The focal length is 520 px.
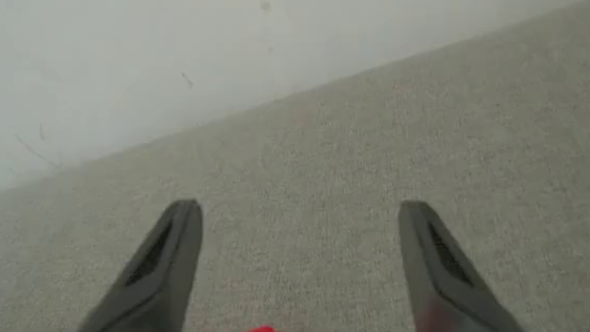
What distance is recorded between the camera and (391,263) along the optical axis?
253 mm

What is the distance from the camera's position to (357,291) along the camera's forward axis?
0.248m

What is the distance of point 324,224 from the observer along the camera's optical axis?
0.292 meters

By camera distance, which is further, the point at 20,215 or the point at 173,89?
the point at 173,89

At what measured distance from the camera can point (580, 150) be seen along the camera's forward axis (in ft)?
0.859

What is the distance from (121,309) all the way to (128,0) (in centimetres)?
52.7

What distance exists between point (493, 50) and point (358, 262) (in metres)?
0.212

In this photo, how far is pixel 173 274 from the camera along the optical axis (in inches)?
3.44

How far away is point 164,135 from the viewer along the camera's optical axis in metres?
0.670

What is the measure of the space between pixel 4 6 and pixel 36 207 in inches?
9.63

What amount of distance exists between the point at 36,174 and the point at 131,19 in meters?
0.315

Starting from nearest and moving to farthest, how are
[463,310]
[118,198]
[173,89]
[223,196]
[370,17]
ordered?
[463,310] → [223,196] → [118,198] → [370,17] → [173,89]

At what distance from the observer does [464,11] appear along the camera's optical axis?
519 mm

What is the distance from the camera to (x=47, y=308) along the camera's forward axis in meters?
0.334

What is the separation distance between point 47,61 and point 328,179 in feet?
1.448

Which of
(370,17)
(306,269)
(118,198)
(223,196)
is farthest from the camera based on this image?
(370,17)

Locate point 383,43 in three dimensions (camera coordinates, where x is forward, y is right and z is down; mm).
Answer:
(552, 94, -131)

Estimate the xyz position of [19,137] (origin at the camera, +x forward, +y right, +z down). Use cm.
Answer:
(69.8, -36.8, -3.8)

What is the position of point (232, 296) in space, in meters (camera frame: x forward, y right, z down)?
(0.277, -0.033, 0.069)

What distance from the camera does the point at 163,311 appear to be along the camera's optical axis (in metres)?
0.083

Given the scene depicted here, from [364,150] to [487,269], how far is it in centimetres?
12.6

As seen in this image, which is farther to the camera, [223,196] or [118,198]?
[118,198]

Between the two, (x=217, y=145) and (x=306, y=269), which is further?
(x=217, y=145)
